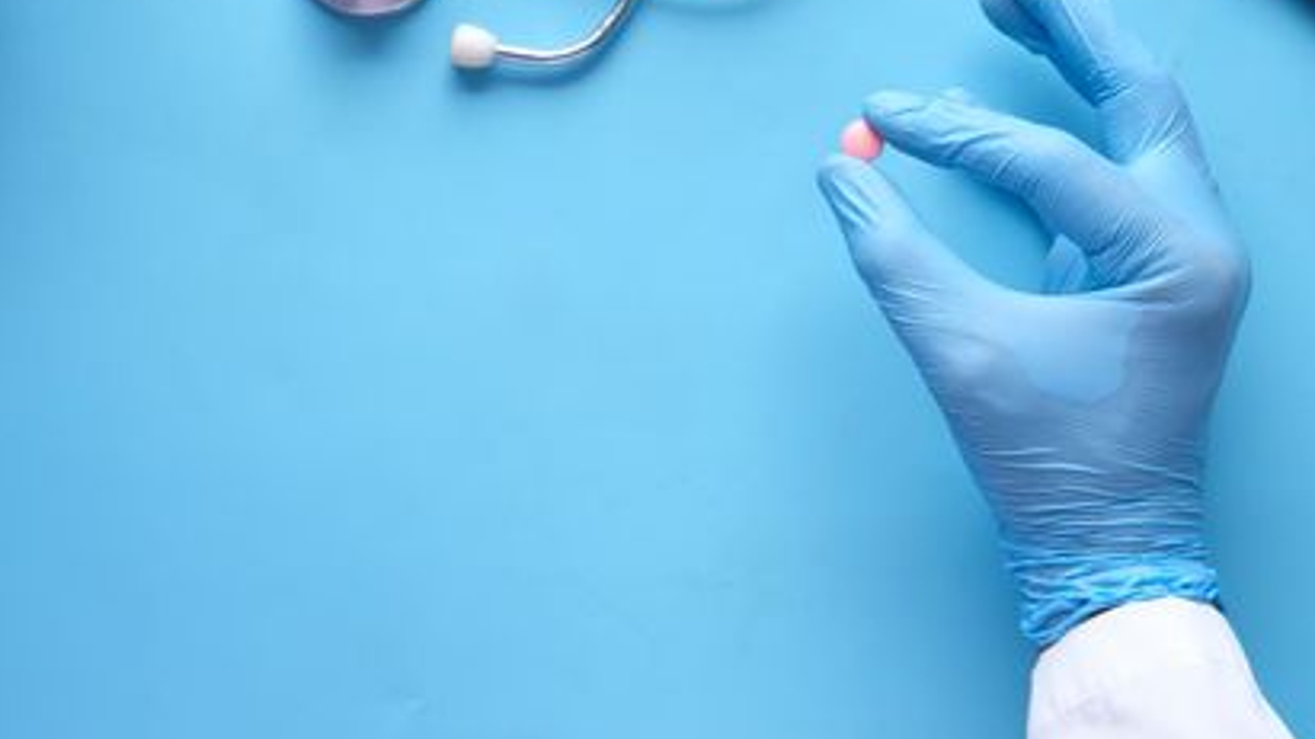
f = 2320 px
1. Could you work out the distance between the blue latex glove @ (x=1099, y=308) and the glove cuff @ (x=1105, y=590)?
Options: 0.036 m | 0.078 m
0.078 m
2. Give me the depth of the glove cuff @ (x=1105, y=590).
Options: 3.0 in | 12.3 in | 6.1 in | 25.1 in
25.1 in
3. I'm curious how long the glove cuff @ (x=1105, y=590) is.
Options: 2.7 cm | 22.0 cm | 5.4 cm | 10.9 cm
5.4 cm
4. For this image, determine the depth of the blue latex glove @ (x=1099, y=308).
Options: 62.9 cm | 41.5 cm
62.9 cm
